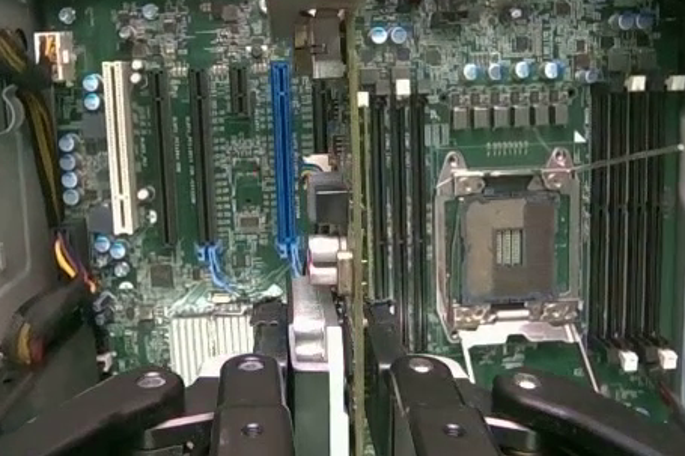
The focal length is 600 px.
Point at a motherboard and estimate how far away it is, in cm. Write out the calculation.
Pixel: (474, 127)
Endpoints: (59, 147), (675, 173)
Apparent span = √((675 − 59)² + (173 − 147)²) = 617 px
Actual span ≈ 31.8 cm
Depth = focal length × actual span ÷ apparent span = 600 × 31.8 ÷ 617 = 30.9 cm
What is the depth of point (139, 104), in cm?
30.0
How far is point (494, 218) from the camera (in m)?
0.307
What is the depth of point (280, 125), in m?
0.298
